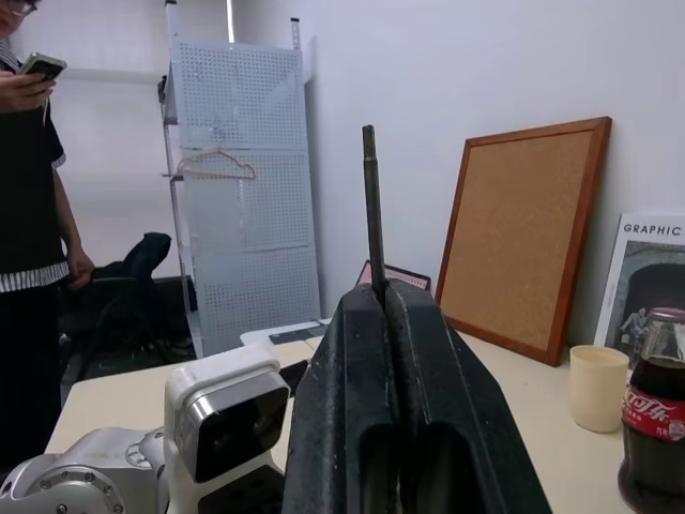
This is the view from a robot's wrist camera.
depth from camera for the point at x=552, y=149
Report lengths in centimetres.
About 73.6 centimetres.
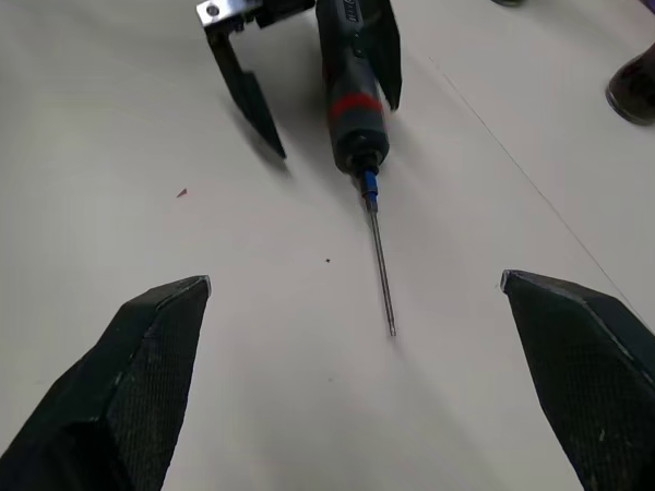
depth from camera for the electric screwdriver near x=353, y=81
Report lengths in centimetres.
About 26.4 centimetres.
